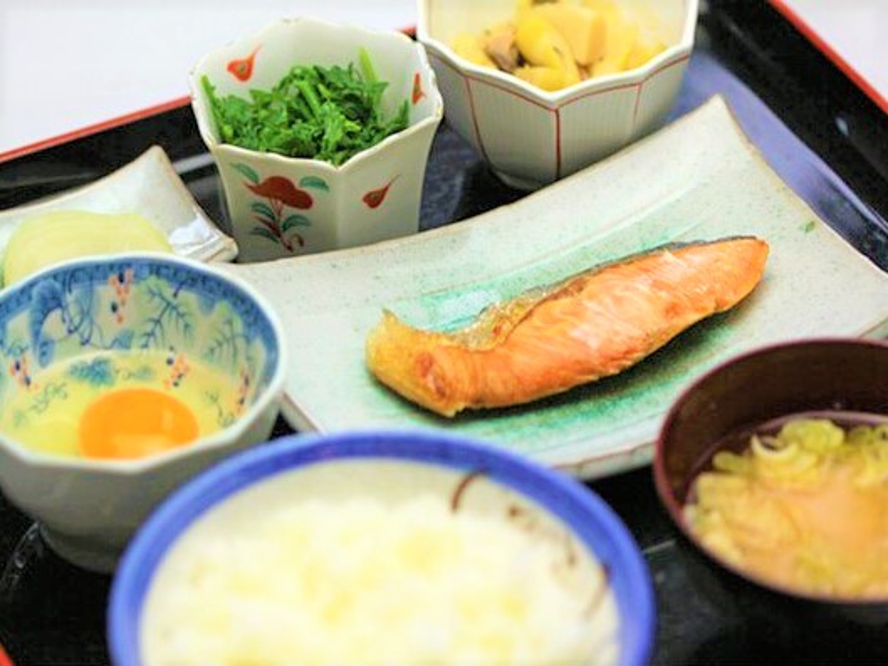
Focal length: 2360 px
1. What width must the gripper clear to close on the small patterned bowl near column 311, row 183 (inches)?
Side to side, the width of the small patterned bowl near column 311, row 183 is about 3.2 inches.
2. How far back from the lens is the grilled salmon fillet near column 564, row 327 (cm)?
The grilled salmon fillet near column 564, row 327 lies at roughly 79.0 centimeters from the camera.
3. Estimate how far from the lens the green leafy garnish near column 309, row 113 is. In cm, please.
Seen from the camera, the green leafy garnish near column 309, row 113 lies at a depth of 85.2 centimeters.
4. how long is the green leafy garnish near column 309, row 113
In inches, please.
The length of the green leafy garnish near column 309, row 113 is about 2.7 inches.
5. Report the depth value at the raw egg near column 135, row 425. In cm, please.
The z-distance from the camera to the raw egg near column 135, row 425 is 73.3 centimeters.
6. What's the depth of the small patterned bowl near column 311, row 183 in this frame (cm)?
The distance from the camera to the small patterned bowl near column 311, row 183 is 82.4 centimeters.
